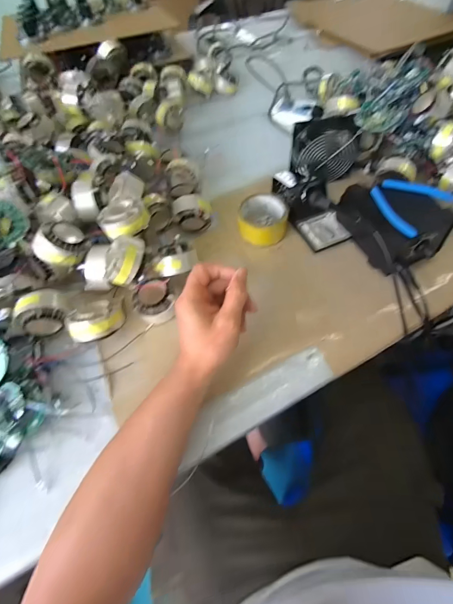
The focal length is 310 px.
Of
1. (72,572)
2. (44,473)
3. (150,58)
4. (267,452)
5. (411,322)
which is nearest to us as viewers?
(72,572)

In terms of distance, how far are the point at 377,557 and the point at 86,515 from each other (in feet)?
1.338

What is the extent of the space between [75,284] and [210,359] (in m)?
0.312

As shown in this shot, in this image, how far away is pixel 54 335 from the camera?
486mm

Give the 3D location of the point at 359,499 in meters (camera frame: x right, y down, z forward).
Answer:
(0.214, 0.306, 0.514)

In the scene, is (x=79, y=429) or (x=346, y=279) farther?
(x=346, y=279)

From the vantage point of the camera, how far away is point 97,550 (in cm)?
31.8

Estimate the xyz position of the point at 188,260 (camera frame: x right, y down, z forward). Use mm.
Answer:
(-55, -68, 490)

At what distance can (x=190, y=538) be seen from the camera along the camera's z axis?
48.6 cm

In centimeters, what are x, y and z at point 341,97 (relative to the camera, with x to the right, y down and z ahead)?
(24.4, -43.5, 59.7)

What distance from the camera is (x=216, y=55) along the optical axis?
80.5cm

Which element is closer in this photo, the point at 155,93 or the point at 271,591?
the point at 271,591

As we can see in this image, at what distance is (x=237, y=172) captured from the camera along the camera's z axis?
0.689 m

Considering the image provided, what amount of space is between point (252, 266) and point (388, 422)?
35.2 cm

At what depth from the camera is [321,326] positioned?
0.564 m

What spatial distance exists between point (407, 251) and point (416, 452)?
1.103 feet

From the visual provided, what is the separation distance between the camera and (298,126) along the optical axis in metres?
0.515

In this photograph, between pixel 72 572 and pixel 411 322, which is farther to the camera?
pixel 411 322

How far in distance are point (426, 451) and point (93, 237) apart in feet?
2.195

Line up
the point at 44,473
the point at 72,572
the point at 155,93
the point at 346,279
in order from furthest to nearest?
the point at 155,93
the point at 346,279
the point at 44,473
the point at 72,572

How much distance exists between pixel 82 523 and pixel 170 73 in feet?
3.076

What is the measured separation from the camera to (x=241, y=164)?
27.42 inches

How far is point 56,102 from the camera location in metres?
0.720
